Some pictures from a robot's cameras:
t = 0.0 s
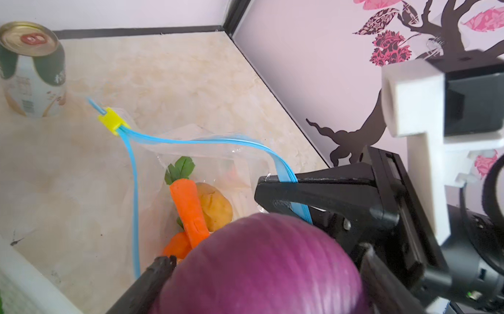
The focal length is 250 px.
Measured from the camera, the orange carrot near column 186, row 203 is 0.337 metres away.
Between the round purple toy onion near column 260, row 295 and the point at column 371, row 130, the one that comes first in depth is the round purple toy onion near column 260, row 295.
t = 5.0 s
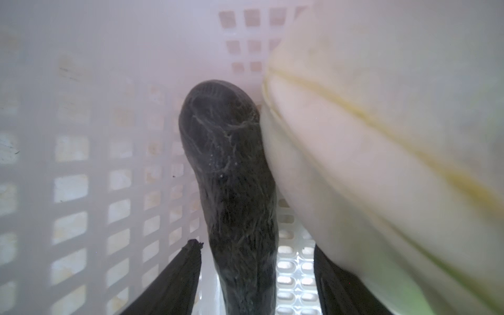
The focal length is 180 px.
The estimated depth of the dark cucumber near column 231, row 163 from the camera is 0.080 metres.
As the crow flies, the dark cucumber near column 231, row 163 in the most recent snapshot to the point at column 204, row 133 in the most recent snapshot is 0.018 metres.
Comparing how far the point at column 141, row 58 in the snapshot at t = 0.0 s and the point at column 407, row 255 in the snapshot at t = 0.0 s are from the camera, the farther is the point at column 141, row 58 in the snapshot at t = 0.0 s.
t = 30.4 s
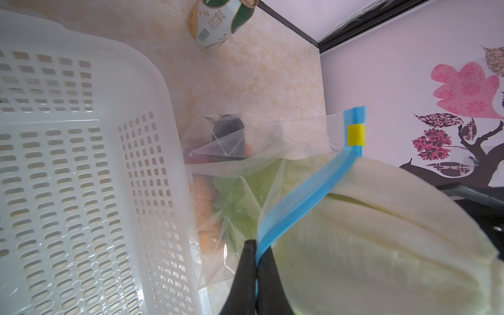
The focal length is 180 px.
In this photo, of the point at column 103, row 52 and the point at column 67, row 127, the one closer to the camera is the point at column 103, row 52.
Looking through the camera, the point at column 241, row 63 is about 0.377 metres away.
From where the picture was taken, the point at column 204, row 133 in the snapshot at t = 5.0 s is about 0.080 metres away.
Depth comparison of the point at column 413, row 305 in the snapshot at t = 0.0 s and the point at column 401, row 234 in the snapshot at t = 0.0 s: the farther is the point at column 401, row 234 in the snapshot at t = 0.0 s.
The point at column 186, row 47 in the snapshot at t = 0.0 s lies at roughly 0.594 metres from the camera.
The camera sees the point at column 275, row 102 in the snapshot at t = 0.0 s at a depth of 0.669 metres.
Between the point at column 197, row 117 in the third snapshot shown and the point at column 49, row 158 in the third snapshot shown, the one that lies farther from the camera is the point at column 197, row 117 in the third snapshot shown.
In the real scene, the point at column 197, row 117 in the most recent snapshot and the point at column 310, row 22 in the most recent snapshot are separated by 0.526 metres, point to point.
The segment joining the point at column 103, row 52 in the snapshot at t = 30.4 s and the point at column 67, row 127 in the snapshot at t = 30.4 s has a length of 0.108 metres.
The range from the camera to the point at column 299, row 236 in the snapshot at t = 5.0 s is 0.116 metres.
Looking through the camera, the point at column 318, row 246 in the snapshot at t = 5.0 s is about 0.086 metres away.
